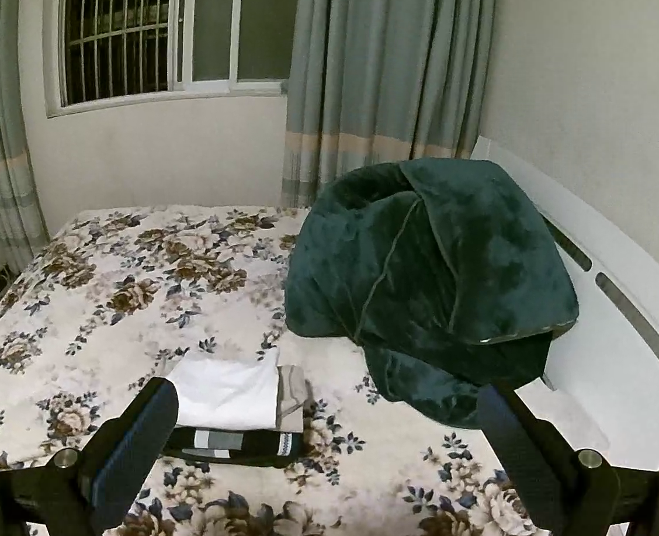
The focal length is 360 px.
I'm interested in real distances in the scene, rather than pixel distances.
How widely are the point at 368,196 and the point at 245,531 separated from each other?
0.972 m

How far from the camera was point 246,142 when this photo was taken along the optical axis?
154.8 cm

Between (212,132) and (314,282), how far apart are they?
1026 mm

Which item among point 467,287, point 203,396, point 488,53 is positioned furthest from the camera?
point 488,53

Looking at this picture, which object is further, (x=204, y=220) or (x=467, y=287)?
(x=204, y=220)

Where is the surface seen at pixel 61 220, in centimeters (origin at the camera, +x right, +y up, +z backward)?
(-153.1, 27.7, -161.7)

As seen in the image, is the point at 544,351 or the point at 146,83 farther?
the point at 146,83

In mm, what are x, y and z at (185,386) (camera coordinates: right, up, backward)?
(-264, -217, -594)

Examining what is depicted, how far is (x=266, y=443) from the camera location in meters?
0.595

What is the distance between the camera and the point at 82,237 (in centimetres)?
120.7

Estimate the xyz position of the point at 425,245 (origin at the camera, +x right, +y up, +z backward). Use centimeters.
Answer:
(25.5, 5.9, -93.2)

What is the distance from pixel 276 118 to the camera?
4.931 feet

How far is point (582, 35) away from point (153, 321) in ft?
5.151

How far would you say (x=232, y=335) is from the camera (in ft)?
2.981

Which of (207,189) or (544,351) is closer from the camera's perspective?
(544,351)

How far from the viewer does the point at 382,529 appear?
21.06 inches

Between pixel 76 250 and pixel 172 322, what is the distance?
0.628 meters

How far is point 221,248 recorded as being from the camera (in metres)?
1.225

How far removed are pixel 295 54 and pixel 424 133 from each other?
657mm

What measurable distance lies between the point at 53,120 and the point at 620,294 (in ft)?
7.885

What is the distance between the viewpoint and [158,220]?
53.28 inches

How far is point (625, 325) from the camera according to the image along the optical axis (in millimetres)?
643

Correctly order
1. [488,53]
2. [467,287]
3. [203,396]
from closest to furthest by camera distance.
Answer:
[203,396] → [467,287] → [488,53]
